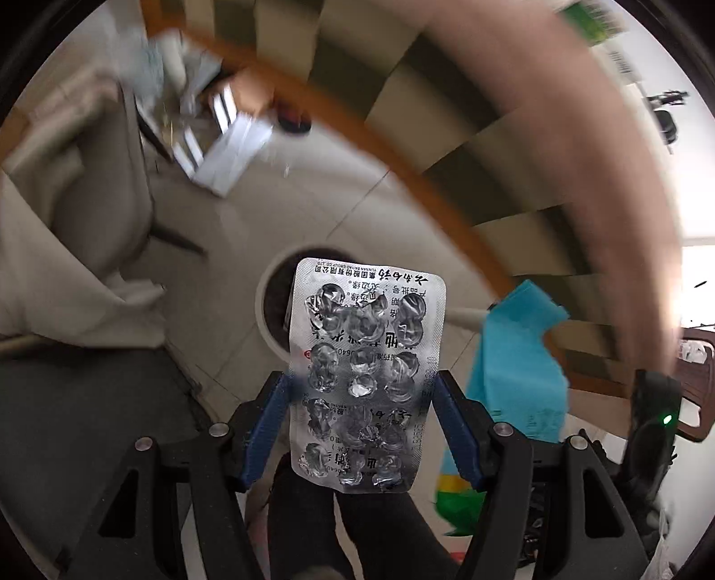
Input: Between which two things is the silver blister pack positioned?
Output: Between the two gripper fingers.
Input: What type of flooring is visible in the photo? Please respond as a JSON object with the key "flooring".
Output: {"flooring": "tile"}
Input: From the camera's viewpoint, is pixel (272, 276) closer in than pixel (349, 490)? Write 1 for yes and 0 for no.
Output: 0
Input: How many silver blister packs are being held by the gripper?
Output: The gripper is holding one silver blister pack.
Input: is pixel (433, 474) closer than 0.4 m to the camera
Write 1 for yes and 0 for no.
Output: 0
Input: Can you tell how far pixel (474, 408) is from the camera (metres)?
Output: 0.08 m.
Input: Quick one: how much further out is the round white-rimmed bin seen at (272, 308) than pixel (509, 255) (metres)?
Output: 0.31 m.
